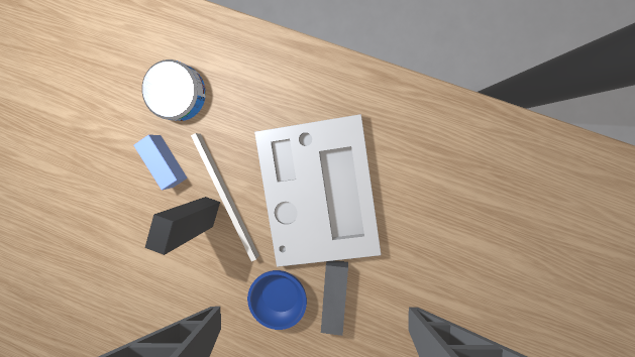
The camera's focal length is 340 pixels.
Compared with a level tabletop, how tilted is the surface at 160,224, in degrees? 1
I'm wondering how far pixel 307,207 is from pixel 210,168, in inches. 6
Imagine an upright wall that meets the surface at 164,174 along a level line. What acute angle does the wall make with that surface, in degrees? 90
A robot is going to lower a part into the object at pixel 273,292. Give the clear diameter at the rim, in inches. 3
